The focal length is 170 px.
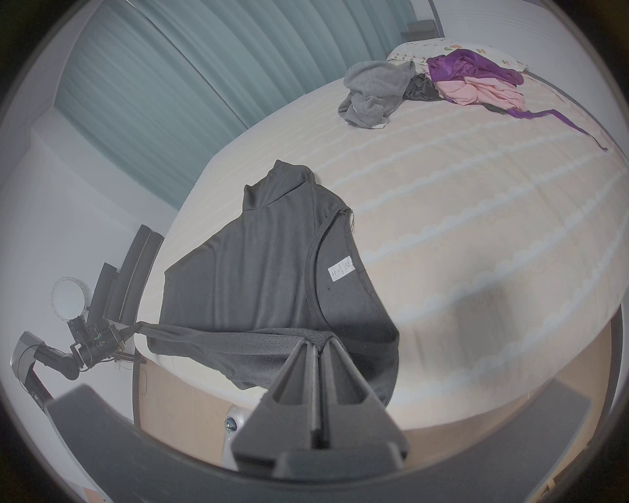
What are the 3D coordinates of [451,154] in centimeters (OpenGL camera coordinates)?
(21.7, 15.3, -19.8)

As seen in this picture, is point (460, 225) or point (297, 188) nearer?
point (460, 225)

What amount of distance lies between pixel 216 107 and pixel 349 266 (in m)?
1.77

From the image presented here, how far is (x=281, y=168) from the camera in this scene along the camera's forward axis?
0.38 m

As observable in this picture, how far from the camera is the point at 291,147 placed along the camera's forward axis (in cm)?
44.9

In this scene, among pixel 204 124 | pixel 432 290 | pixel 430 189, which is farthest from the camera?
pixel 204 124

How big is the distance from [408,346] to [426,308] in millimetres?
40

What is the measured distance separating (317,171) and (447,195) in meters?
0.24

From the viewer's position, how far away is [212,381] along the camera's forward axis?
0.21 m

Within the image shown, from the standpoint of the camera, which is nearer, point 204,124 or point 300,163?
point 300,163

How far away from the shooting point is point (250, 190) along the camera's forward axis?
0.40 meters

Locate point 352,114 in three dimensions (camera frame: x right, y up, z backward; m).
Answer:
(0.090, 0.327, -0.332)

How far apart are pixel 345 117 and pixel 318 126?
0.12m

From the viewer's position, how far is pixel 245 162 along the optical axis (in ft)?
1.92

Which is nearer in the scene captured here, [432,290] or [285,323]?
[432,290]

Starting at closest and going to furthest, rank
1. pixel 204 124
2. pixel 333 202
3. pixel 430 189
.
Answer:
1. pixel 430 189
2. pixel 333 202
3. pixel 204 124

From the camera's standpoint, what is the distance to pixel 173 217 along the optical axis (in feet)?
6.63

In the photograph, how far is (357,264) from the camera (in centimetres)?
19.7

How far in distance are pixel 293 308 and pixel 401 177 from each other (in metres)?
0.24

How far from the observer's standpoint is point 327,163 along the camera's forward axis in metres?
0.32

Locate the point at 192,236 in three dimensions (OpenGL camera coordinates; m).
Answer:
(-0.422, 0.053, -0.511)

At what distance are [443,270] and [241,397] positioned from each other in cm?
30.3

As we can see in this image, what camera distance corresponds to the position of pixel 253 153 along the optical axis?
1.979ft
